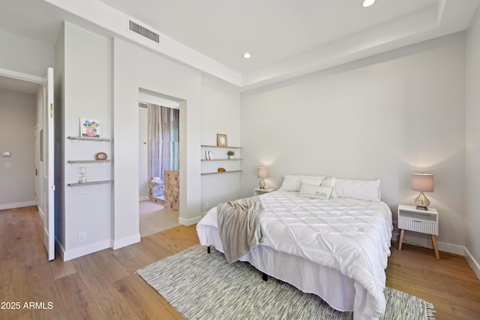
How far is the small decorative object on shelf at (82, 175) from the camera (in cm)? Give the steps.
Opposite edges: (83, 166), (82, 183)
Real size: about 21.9 cm
Size in pixels = sqrt((83 - 82)^2 + (183 - 166)^2) = 17 px
Focal length: about 200 px
Depth = focal length * real size / size in pixels = 200 * 21.9 / 17 = 257.6 cm
